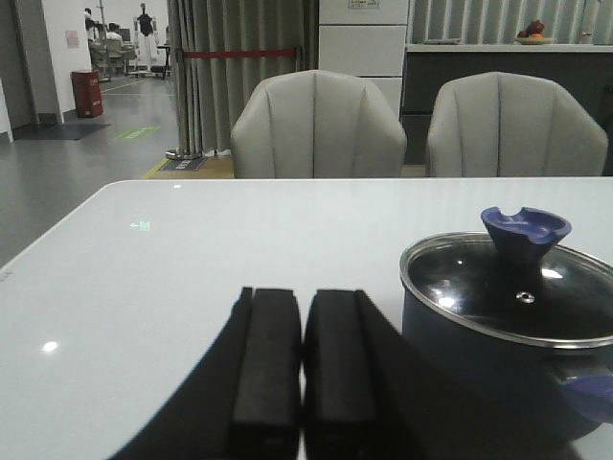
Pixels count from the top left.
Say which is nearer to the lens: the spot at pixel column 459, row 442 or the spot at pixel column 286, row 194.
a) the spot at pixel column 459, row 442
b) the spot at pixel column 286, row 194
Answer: a
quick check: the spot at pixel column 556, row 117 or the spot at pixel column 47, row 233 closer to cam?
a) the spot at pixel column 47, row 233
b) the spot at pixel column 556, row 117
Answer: a
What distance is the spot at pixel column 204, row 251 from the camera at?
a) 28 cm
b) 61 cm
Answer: b
